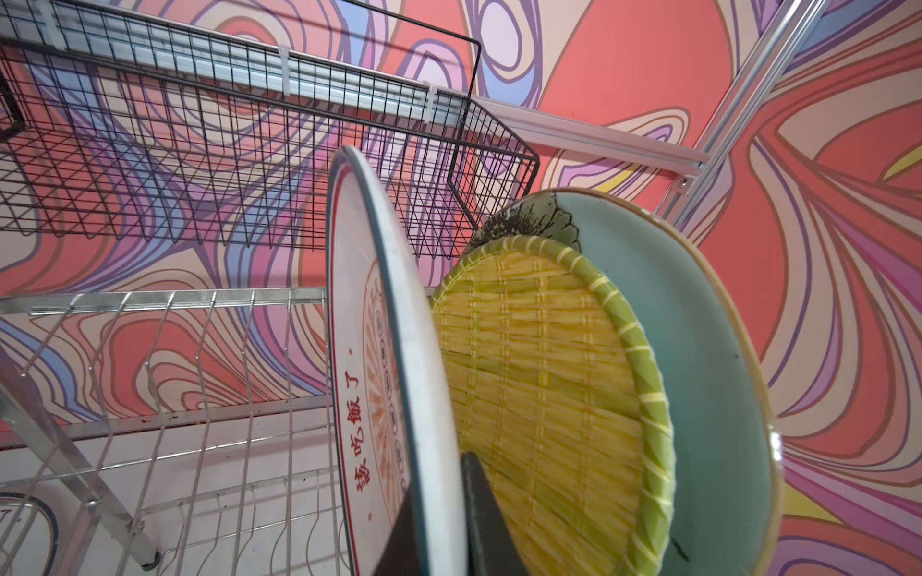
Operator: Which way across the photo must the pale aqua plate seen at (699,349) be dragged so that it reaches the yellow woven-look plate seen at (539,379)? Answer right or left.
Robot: left
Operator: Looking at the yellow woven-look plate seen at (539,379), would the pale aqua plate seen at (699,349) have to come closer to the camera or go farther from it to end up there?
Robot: farther
